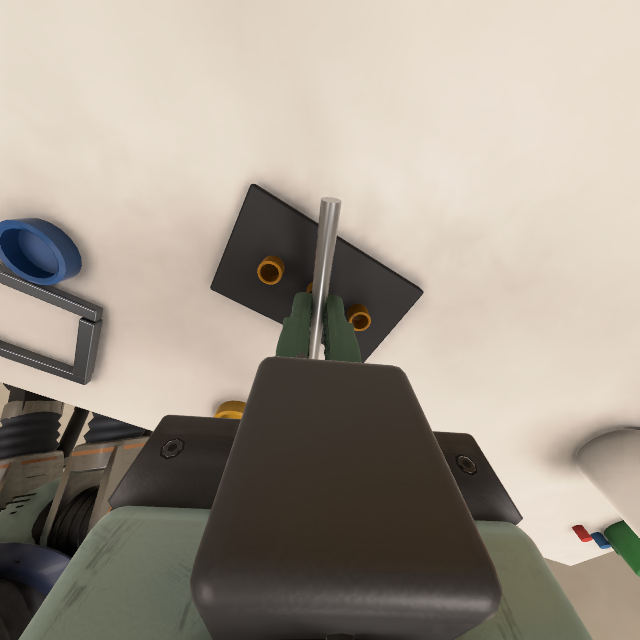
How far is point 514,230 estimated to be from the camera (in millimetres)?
167

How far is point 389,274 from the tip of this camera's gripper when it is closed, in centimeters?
5.6

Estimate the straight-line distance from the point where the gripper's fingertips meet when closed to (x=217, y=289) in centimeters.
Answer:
7.6

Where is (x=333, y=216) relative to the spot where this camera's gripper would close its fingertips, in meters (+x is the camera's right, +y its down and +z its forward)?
(0.008, -0.039, -0.054)

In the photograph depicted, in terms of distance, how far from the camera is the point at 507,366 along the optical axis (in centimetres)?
22.6

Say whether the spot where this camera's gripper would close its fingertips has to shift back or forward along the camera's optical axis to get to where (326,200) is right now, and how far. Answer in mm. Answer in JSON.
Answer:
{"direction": "back", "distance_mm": 56}

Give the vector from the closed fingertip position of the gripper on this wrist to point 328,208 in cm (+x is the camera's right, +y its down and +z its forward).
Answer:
(0.6, -4.1, -5.6)

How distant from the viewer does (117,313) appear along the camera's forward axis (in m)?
0.199

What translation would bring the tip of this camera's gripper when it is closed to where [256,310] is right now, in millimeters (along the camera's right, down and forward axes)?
(-48, 3, 18)

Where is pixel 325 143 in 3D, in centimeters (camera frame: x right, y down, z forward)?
(0.3, -10.5, 14.4)

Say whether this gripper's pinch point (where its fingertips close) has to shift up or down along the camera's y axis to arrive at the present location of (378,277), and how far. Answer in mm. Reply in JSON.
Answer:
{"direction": "up", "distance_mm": 20}

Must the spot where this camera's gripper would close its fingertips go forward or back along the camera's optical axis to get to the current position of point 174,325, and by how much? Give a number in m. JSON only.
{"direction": "forward", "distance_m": 0.036}

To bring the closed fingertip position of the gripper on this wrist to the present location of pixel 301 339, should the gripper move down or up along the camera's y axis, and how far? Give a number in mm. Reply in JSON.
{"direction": "down", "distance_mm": 20}

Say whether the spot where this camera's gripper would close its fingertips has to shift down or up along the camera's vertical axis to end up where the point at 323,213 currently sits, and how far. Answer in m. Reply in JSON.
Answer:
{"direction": "up", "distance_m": 0.040}

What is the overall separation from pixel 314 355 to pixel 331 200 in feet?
0.345

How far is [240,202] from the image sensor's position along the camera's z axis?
159mm

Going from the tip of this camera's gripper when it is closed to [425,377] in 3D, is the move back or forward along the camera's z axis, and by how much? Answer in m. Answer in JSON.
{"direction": "forward", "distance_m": 0.064}

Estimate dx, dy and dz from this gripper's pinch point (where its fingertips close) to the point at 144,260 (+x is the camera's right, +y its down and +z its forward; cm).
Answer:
(-12.8, -3.3, 0.9)
